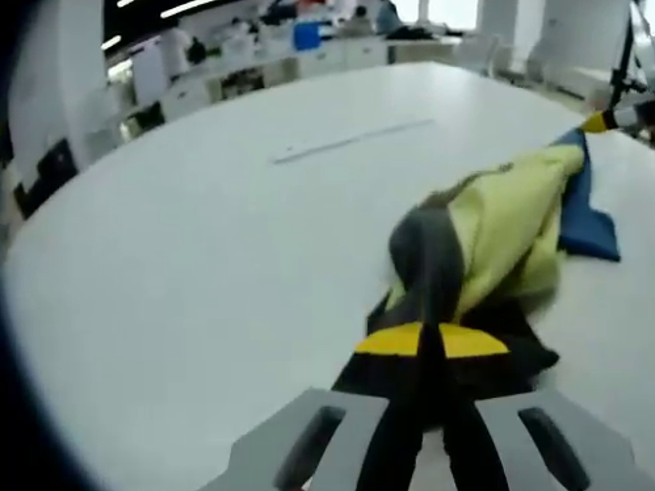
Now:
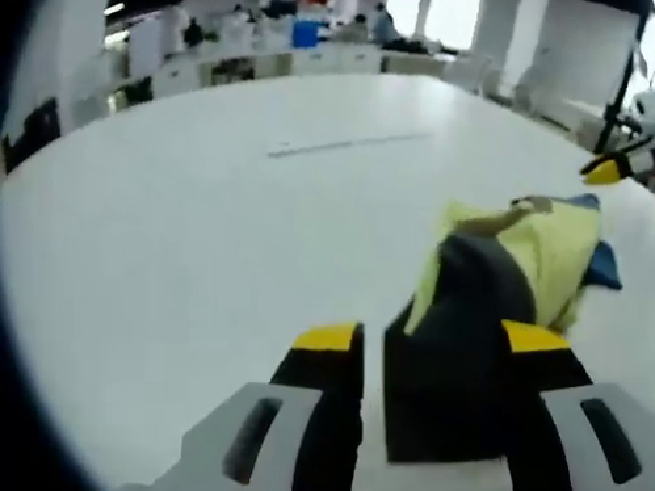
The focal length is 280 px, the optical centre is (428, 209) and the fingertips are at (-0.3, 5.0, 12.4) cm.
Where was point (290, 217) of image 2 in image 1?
[296, 218]
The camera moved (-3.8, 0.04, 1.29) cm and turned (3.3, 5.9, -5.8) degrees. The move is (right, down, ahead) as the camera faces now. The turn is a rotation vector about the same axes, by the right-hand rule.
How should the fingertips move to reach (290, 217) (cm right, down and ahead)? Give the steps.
Match in image 1: (296, 218)
Lens distortion: small
Corrected for the turn = (296, 218) rotated by (-3.3, -5.9, 5.8) degrees = (257, 219)
Parallax in x = 257 - 290 = -33 px
Pixels from centre = 257 - 428 = -171 px
Depth = (focal length * move right - pixels from centre * move ahead) / parallax = (280 * (-3.8) - (-171) * 1.29) / (-33) = (-1064 - (-220.59)) / (-33) = -843.41 / (-33) = 25.6 cm
Right of the camera ~ -13.7 cm
Down from the camera ~ 0.8 cm
Offset = (right, down, depth) - fingertips = (-13.7, 0.8, 25.6) - (-0.3, 5.0, 12.4) = (-13.4, -4.2, 13.2) cm
Would closing now pinch that exact spot? no
